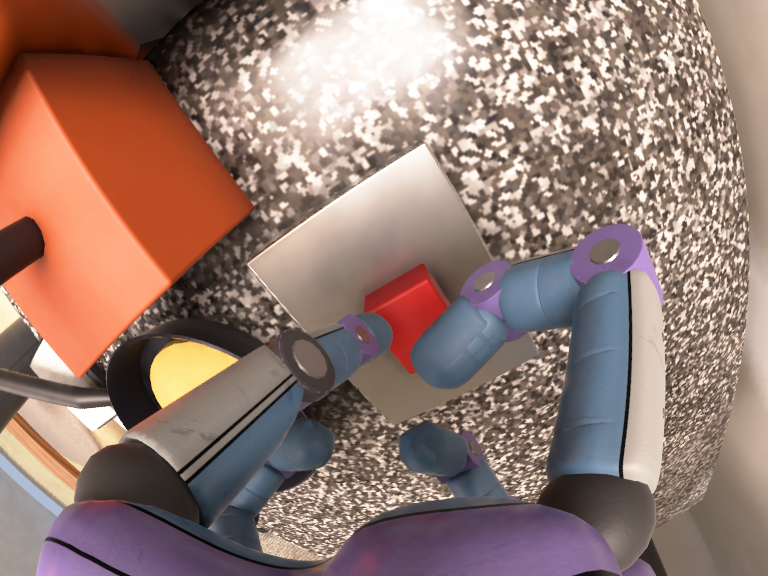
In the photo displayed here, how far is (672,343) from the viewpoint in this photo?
0.253 m

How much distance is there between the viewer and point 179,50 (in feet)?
0.498

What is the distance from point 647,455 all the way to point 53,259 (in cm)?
19.3

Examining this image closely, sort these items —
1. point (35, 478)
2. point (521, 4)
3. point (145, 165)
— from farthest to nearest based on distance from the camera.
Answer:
point (35, 478) → point (521, 4) → point (145, 165)

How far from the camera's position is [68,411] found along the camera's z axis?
1.595m

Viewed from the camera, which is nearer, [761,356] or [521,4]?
[521,4]

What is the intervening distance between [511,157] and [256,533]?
22.8 centimetres

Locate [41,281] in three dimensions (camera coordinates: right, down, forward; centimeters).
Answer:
(-15.1, -0.3, 10.8)

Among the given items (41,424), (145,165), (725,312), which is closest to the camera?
(145,165)

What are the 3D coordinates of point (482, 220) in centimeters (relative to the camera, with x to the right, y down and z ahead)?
(5.8, -4.0, 20.4)

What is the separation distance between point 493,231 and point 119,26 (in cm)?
23.3

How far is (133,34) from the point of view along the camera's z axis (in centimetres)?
11.8

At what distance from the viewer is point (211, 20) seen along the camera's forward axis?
0.146 meters

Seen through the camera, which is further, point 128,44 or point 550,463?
point 128,44

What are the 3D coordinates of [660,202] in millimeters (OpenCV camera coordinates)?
(193, -60, 195)

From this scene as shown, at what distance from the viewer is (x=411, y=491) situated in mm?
334

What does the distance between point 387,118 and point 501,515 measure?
0.186 m

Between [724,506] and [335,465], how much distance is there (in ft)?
5.223

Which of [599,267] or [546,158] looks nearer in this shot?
[599,267]

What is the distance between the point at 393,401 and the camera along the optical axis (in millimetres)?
245

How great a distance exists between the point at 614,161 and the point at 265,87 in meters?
0.211

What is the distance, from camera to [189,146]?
159mm

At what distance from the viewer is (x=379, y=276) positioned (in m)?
0.200
